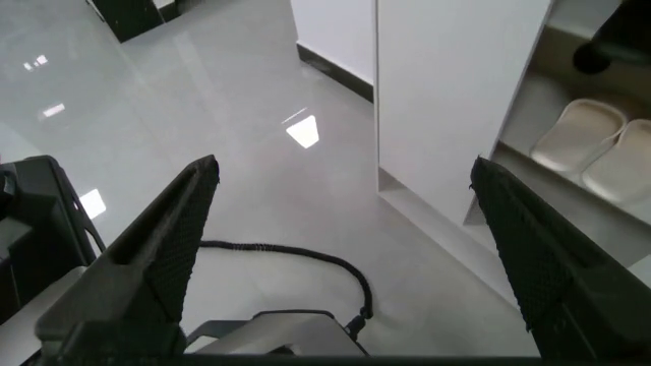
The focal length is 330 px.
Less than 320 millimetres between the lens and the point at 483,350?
nope
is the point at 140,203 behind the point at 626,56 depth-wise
yep
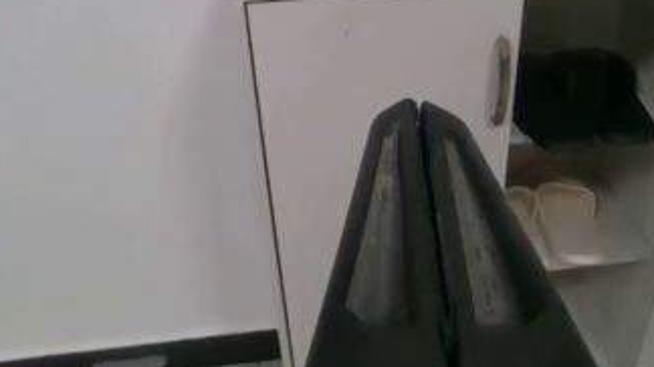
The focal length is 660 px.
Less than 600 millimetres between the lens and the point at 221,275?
nope
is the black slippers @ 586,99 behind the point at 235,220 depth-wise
nope
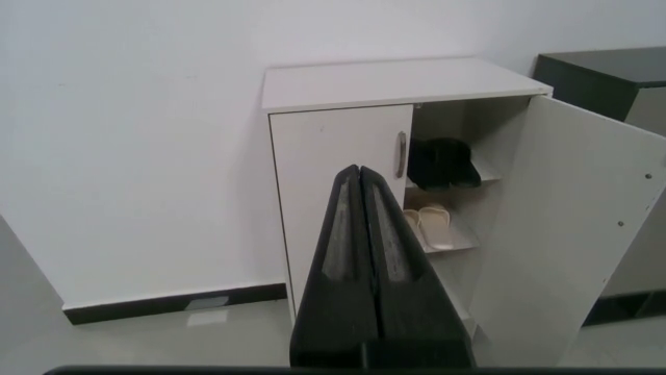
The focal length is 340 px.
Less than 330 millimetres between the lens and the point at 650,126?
nope
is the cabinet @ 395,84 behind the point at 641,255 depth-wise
nope
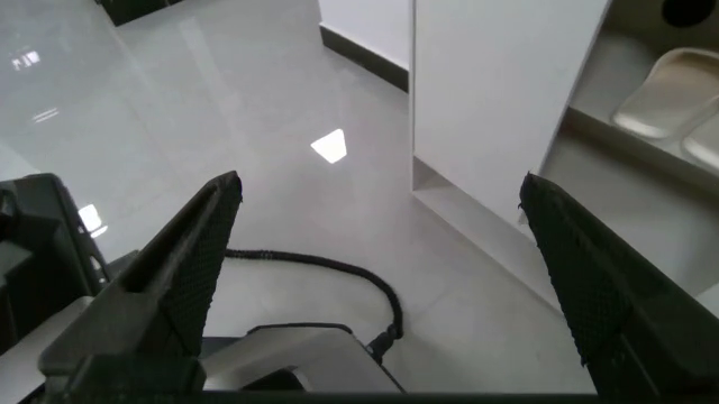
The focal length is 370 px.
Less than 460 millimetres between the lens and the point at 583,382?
nope
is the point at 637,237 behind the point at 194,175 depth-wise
nope
